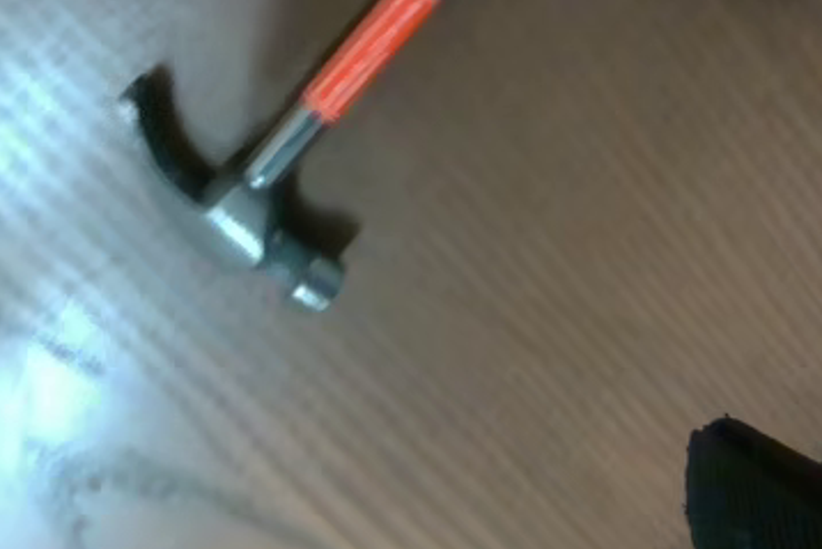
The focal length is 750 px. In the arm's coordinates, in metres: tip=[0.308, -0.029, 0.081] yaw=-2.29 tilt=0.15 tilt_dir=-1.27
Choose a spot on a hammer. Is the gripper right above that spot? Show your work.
Hammer: at (237, 219)
Where the gripper would land: (295, 210)
Gap right in the image ≈ -0.013 m
Gap up in the image ≈ 0.003 m
Image right, in the arm's axes = (cos(yaw), sin(yaw)) = (cos(-2.29), sin(-2.29)) = (-0.659, -0.752)
Image up, in the arm's axes = (-sin(yaw), cos(yaw)) = (0.752, -0.659)
Move = gap right × image right + gap up × image up = -0.013 × (-0.659, -0.752) + 0.003 × (0.752, -0.659) = (0.011, 0.008) m
New position = tip + move = (0.308, -0.029) + (0.011, 0.008) = (0.319, -0.021) m
Distance to move = √(0.011² + 0.008²) = 0.014 m
Lined up (within 0.02 m)? 0.014 < 0.02, so yes
